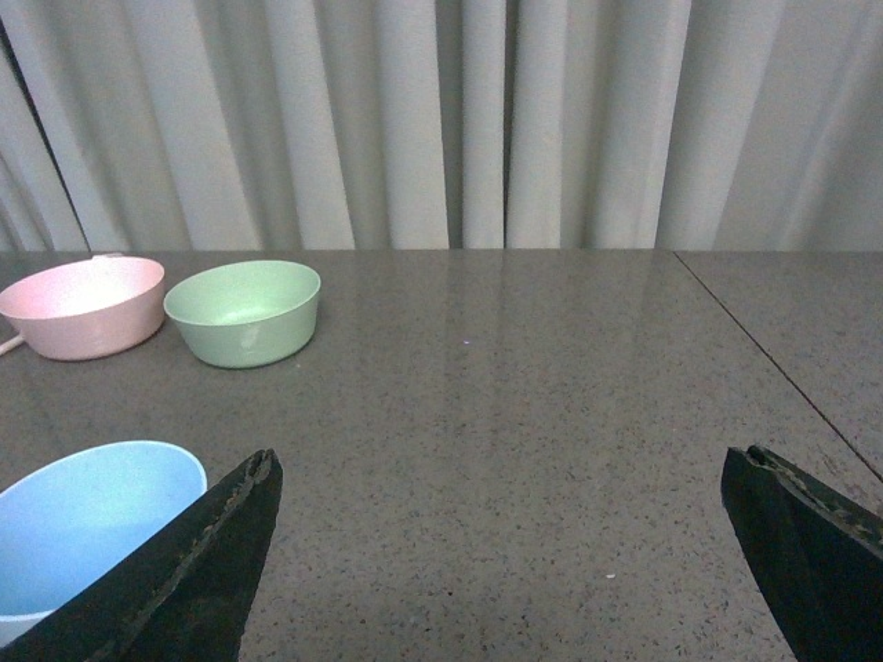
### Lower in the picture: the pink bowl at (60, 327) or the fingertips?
The fingertips.

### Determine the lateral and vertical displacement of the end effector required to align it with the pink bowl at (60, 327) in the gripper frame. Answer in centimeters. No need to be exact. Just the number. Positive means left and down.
+29, +12

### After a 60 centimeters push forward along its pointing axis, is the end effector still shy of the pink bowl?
No.

